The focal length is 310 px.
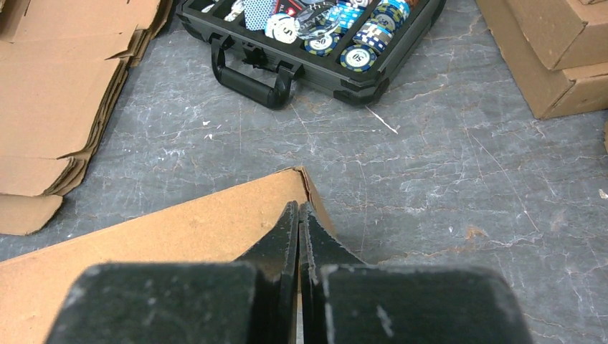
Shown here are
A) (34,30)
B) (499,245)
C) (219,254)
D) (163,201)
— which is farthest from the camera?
(34,30)

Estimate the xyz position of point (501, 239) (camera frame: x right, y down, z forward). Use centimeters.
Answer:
(19.1, 6.3, 29.5)

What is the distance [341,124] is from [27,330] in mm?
327

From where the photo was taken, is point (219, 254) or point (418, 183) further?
point (418, 183)

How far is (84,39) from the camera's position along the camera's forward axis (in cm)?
54.3

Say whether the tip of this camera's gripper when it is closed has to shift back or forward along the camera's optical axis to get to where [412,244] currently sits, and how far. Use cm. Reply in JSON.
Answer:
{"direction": "forward", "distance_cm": 16.0}

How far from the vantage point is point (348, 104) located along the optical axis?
394 mm

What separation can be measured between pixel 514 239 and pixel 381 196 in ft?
0.426

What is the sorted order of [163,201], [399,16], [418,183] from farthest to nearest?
[163,201], [399,16], [418,183]

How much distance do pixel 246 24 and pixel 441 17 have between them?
0.877ft

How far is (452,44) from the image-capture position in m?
0.400

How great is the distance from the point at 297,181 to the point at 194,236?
2.40 inches

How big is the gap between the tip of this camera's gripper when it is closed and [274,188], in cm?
2.1

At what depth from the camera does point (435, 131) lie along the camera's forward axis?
355 mm

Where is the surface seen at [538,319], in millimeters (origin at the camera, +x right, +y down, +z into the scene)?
(202, 126, 264)

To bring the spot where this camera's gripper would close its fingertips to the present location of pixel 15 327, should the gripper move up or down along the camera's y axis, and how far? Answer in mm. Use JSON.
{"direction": "down", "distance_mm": 63}

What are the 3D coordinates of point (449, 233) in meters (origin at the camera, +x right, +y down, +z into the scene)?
(0.146, 0.060, 0.306)

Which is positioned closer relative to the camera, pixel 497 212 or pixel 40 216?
pixel 497 212

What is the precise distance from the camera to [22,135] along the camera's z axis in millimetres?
475

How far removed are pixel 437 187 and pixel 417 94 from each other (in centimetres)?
12.3

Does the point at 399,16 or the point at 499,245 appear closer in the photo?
the point at 499,245

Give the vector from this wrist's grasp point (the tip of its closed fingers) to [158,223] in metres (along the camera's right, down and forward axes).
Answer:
(-0.076, 0.011, 0.018)

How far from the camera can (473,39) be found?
1.302 ft

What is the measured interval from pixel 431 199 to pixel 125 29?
55.4cm

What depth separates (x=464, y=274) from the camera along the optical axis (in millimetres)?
34

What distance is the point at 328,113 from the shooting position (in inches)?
15.54

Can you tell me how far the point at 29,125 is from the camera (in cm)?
48.2
